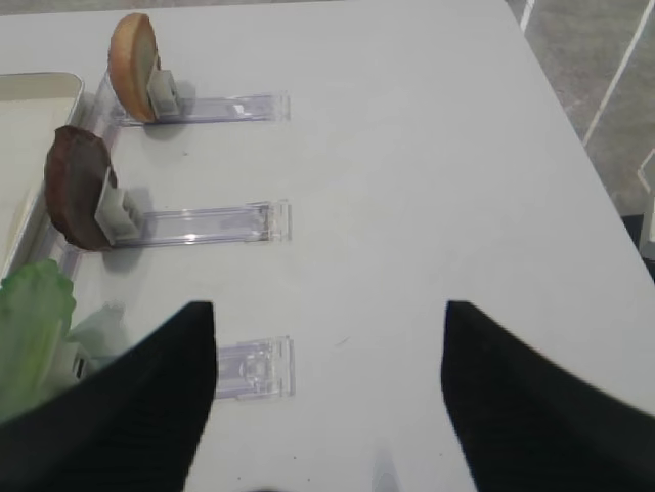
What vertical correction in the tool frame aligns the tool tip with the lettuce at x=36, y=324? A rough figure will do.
Shift 0.09 meters down.
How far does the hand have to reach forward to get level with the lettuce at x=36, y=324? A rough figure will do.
Around 0.14 meters forward.
